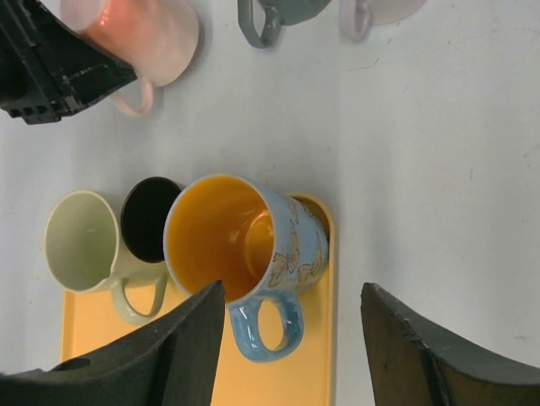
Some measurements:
does the gripper need to shift right to line up with the yellow plastic tray at (x=274, y=405) No.
How far do I need to slide sideways to line up with the black mug at (x=301, y=14) in m? Right: 0.007 metres.
How far does the TCP still need to travel forward to reach the level of the yellow plastic tray at (x=274, y=405) in m? 0.031 metres.
